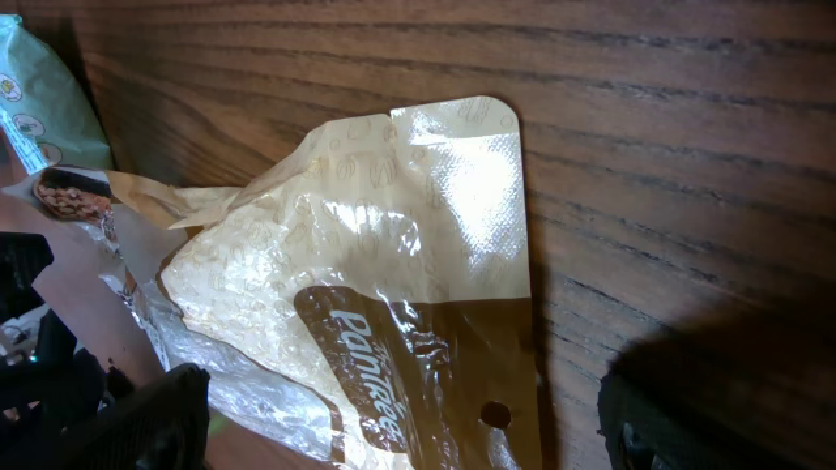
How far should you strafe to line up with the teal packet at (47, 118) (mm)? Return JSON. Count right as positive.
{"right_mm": -181}

